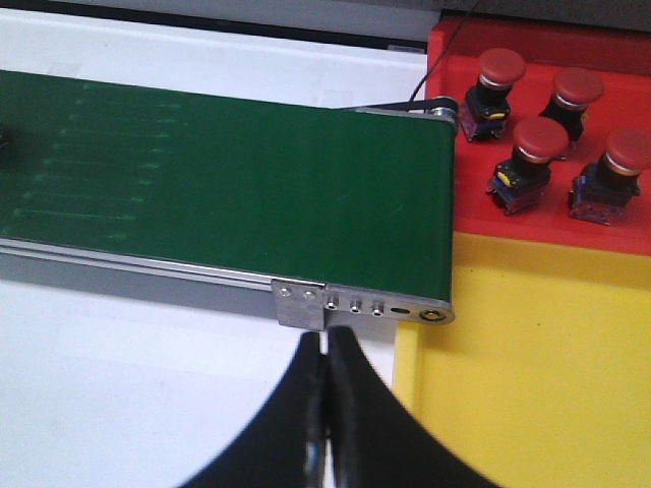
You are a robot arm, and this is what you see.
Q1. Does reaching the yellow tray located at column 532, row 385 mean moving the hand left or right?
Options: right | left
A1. right

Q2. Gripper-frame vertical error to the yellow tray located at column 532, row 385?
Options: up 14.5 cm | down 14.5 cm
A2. down 14.5 cm

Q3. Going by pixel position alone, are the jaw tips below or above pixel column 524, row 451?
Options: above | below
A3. above

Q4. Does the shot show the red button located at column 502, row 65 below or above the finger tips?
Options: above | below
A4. above

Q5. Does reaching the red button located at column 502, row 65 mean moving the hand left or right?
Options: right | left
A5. right

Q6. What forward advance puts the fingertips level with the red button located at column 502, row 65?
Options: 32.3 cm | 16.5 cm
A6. 32.3 cm

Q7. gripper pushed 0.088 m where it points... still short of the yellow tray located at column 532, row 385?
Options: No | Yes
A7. Yes

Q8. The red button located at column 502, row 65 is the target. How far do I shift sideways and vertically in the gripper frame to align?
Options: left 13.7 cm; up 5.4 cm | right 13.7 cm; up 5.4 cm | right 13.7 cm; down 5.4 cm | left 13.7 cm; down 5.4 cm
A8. right 13.7 cm; up 5.4 cm

